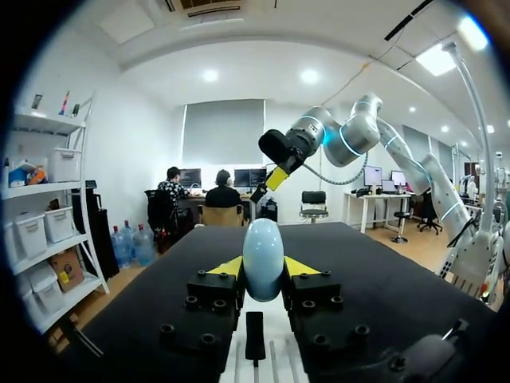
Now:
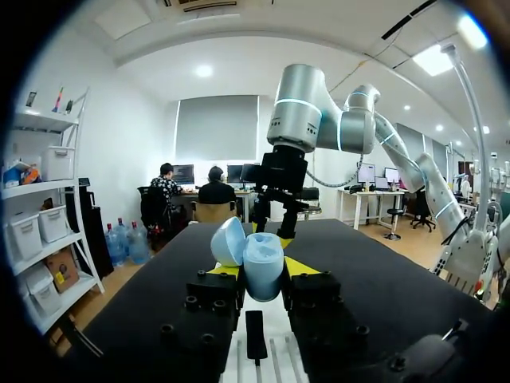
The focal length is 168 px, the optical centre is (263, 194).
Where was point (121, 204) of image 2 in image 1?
[127, 207]
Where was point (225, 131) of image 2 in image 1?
[232, 135]
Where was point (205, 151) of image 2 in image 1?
[212, 155]
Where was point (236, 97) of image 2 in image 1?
[242, 101]
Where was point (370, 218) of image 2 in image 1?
[377, 221]
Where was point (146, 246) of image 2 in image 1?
[152, 248]
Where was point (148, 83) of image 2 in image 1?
[154, 87]
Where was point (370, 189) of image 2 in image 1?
[377, 192]
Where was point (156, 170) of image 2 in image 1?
[163, 174]
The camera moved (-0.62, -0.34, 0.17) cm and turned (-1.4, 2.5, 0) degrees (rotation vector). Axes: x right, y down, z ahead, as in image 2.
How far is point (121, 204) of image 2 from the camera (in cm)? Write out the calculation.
Match in image 1: (127, 207)
Lens distortion: too large to triangulate
Estimated depth ≈ 167.4 cm
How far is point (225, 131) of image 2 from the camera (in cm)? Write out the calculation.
Match in image 1: (232, 135)
Lens distortion: small
With the camera's turn undone = (232, 135) rotated by (1.4, -2.5, 0) degrees = (224, 130)
Parallax in x = 224 - 225 = -1 px, too small to triangulate
Estimated depth ≈ 279.4 cm
